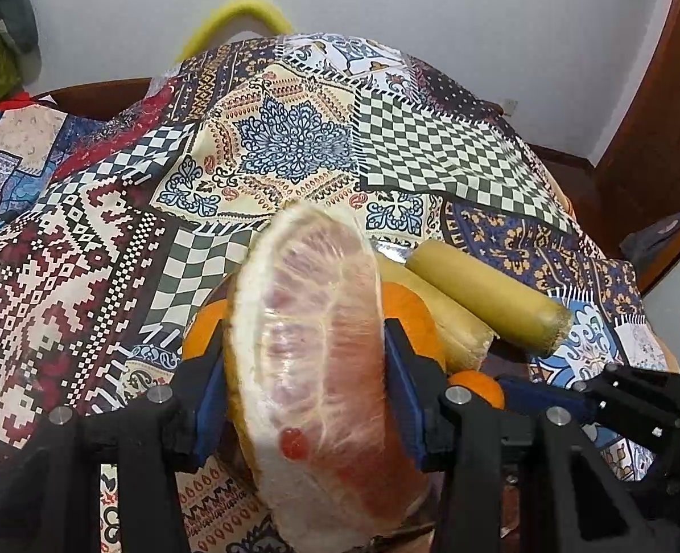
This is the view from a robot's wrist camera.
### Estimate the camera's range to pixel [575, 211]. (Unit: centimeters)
151.2 cm.

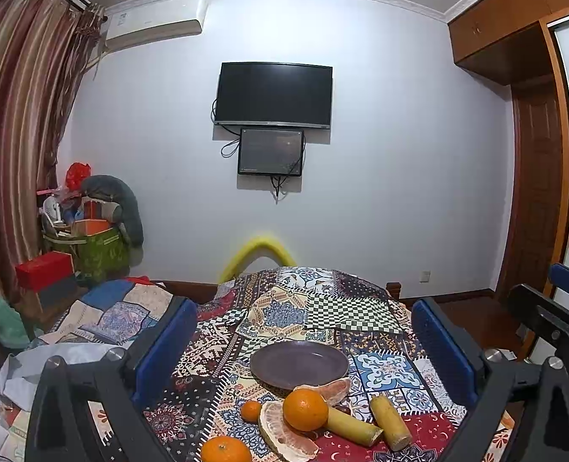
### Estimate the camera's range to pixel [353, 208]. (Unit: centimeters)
169.9 cm.

